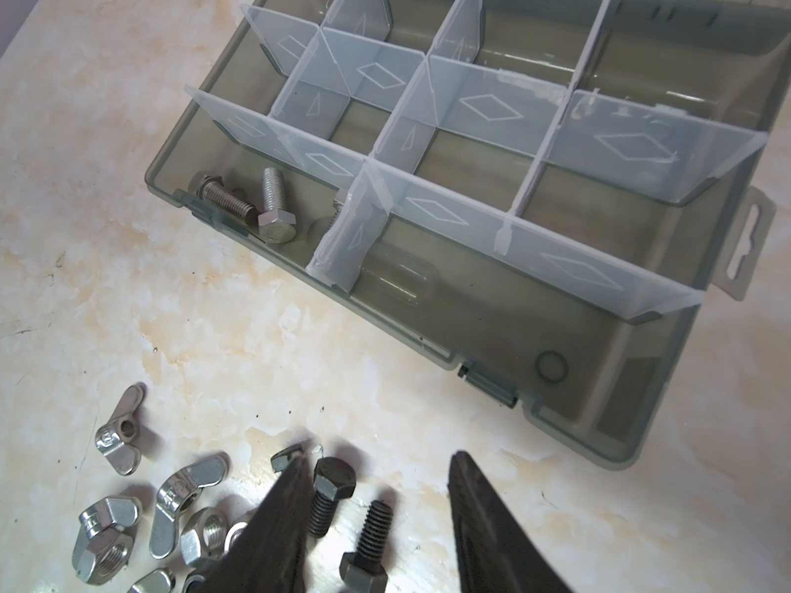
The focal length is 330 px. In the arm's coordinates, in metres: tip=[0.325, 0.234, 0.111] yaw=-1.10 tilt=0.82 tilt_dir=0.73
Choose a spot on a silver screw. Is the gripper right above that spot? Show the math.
Silver screw: pixel (278, 221)
Spot straight below the gripper: (422, 437)
Gap right in the image ≈ -0.082 m
Gap up in the image ≈ 0.120 m
Image right, in the arm's axes = (cos(yaw), sin(yaw)) = (cos(-1.10), sin(-1.10)) = (0.454, -0.891)
Image up, in the arm's axes = (-sin(yaw), cos(yaw)) = (0.891, 0.454)
Move = gap right × image right + gap up × image up = -0.082 × (0.454, -0.891) + 0.120 × (0.891, 0.454) = (0.070, 0.128) m
Goal = tip + move = (0.325, 0.234) + (0.070, 0.128) = (0.395, 0.362) m
Distance to move = √(0.070² + 0.128²) = 0.146 m
Lined up (within 0.02 m)? 0.146 ≥ 0.02, so no
